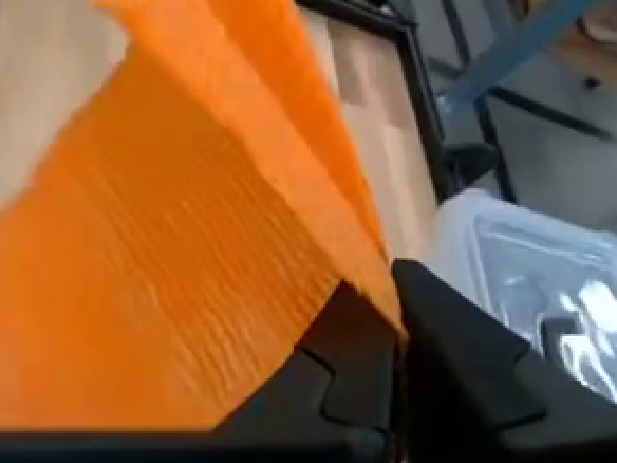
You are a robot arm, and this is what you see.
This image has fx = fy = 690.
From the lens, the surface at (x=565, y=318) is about 0.426 m away.
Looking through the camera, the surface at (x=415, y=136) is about 0.689 m away.
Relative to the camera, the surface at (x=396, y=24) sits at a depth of 0.739 m.
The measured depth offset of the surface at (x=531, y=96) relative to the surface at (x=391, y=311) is 2.294 m.
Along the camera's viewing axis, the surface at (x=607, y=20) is 1.876 m out.
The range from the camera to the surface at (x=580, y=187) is 2.274 m.
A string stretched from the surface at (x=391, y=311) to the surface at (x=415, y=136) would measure 0.620 m.
